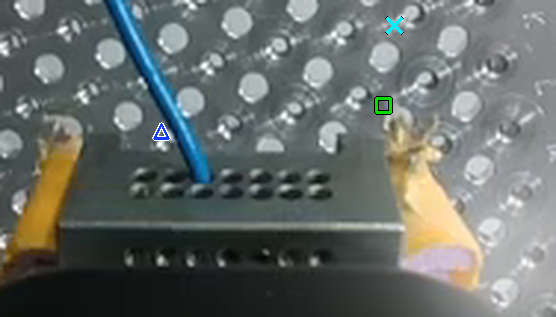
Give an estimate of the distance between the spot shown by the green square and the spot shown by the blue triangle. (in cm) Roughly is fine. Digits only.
7

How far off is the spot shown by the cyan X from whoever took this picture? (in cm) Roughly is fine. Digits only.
26

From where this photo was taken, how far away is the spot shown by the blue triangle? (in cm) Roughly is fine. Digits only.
27

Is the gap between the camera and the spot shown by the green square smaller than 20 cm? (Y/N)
N.

